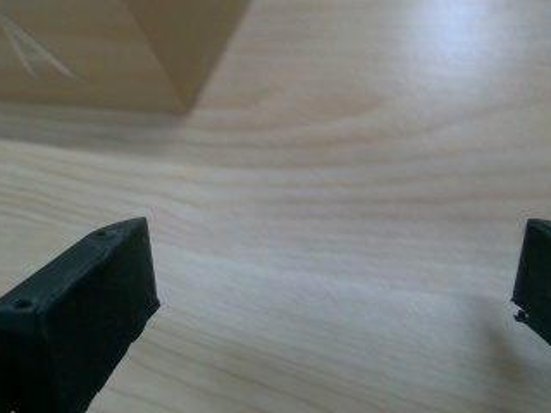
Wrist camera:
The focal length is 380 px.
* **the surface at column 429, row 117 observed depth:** 14.7 cm
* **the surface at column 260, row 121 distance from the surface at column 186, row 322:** 9.0 cm
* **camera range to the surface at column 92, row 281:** 6.7 cm
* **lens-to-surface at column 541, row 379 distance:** 9.4 cm
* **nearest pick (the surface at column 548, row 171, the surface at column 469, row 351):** The surface at column 469, row 351
